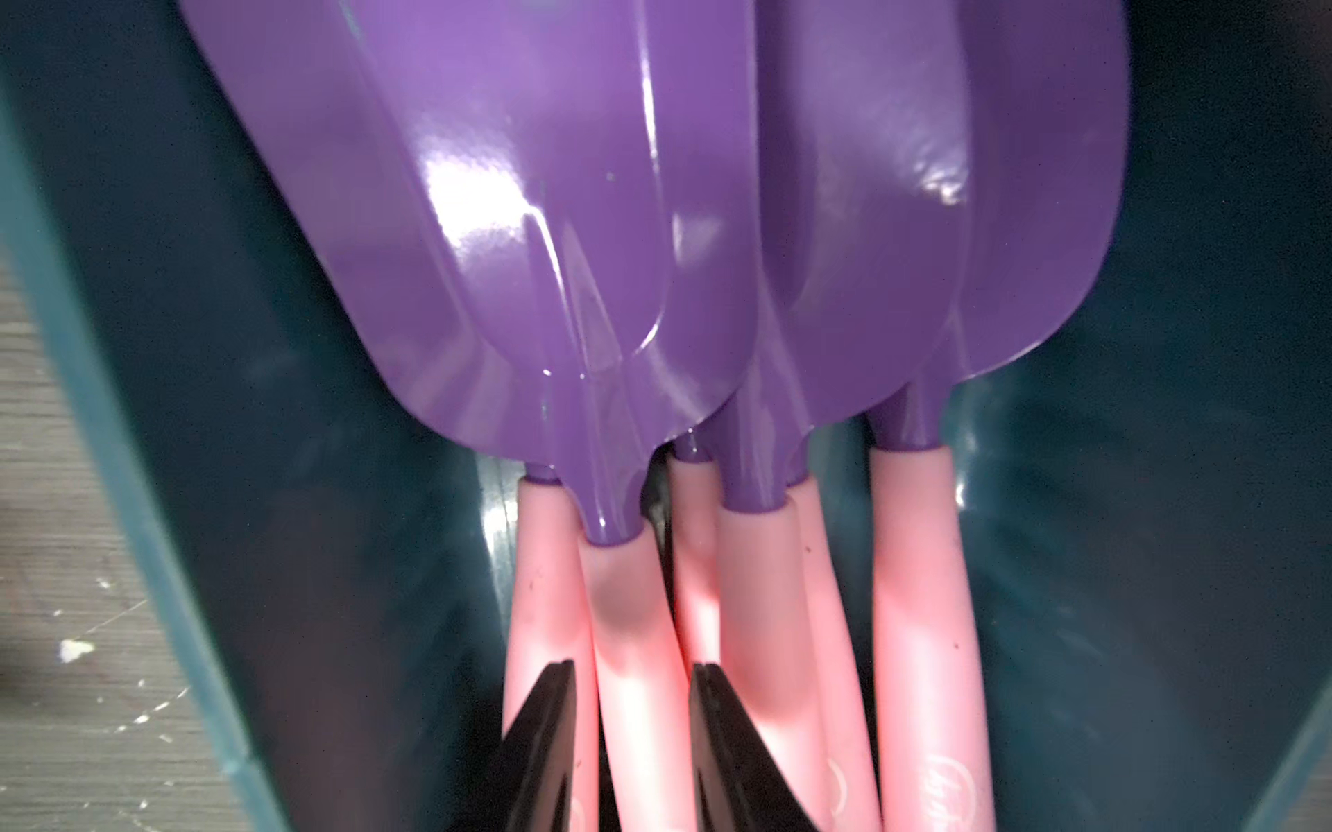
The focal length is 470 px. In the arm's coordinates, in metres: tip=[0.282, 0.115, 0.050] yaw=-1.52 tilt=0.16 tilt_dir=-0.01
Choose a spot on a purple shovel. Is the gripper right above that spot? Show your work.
Purple shovel: at (510, 160)
Spot straight below the gripper: (646, 685)
Gap right in the image ≈ -0.020 m
Gap up in the image ≈ 0.090 m
Image right, in the arm's axes = (cos(yaw), sin(yaw)) = (cos(-1.52), sin(-1.52)) = (0.051, -0.999)
Image up, in the arm's axes = (-sin(yaw), cos(yaw)) = (0.999, 0.051)
Move = gap right * image right + gap up * image up = -0.020 * (0.051, -0.999) + 0.090 * (0.999, 0.051) = (0.089, 0.025) m
Target = tip + move = (0.282, 0.115) + (0.089, 0.025) = (0.371, 0.140) m
Distance to move = sqrt(0.089^2 + 0.025^2) = 0.092 m
Lined up (within 0.02 m)? 0.092 >= 0.02, so no
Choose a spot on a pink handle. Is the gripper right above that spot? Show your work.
Pink handle: at (927, 651)
Spot straight below the gripper: (646, 685)
Gap right in the image ≈ 0.063 m
Gap up in the image ≈ 0.000 m
Image right, in the arm's axes = (cos(yaw), sin(yaw)) = (cos(-1.52), sin(-1.52)) = (0.051, -0.999)
Image up, in the arm's axes = (-sin(yaw), cos(yaw)) = (0.999, 0.051)
Move = gap right * image right + gap up * image up = 0.063 * (0.051, -0.999) + 0.000 * (0.999, 0.051) = (0.003, -0.063) m
Target = tip + move = (0.282, 0.115) + (0.003, -0.063) = (0.285, 0.052) m
Distance to move = sqrt(0.003^2 + (-0.063)^2) = 0.063 m
Lined up (within 0.02 m)? 0.063 >= 0.02, so no
